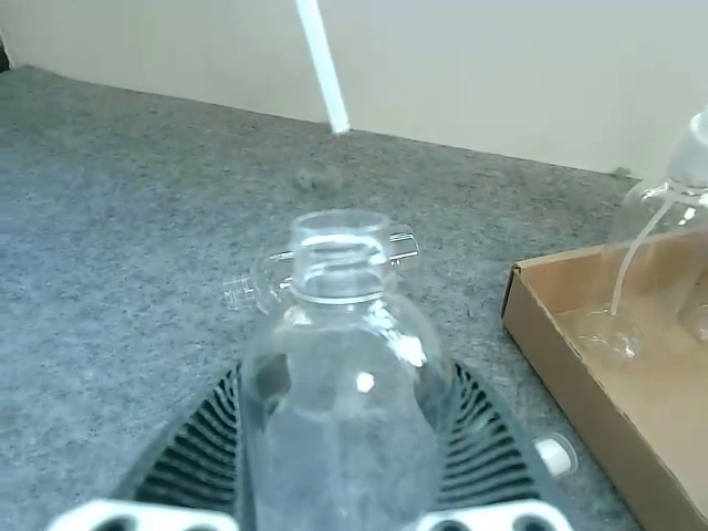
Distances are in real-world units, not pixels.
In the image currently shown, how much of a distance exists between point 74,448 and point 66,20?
50.5 cm

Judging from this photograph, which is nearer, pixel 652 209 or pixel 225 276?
pixel 652 209

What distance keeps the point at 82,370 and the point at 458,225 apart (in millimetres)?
253

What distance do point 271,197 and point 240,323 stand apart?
0.446 feet

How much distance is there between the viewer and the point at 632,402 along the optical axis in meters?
0.245

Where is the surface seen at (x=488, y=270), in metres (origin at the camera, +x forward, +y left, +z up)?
(0.325, -0.079, -0.003)

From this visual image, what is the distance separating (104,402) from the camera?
0.811ft

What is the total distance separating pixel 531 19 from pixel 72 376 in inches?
15.17

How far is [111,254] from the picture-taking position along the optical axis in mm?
335

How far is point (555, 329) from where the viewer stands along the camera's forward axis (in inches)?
9.06

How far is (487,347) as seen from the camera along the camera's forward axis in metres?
0.274

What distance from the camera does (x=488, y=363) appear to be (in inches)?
10.44

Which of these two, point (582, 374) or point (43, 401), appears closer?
point (582, 374)

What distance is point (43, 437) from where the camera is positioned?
232 mm

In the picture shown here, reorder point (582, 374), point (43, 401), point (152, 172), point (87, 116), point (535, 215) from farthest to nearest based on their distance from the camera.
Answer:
point (87, 116)
point (152, 172)
point (535, 215)
point (43, 401)
point (582, 374)

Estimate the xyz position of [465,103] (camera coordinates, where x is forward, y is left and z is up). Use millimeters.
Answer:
(434, -85, 141)

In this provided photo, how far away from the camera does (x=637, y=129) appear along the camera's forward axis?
396 mm

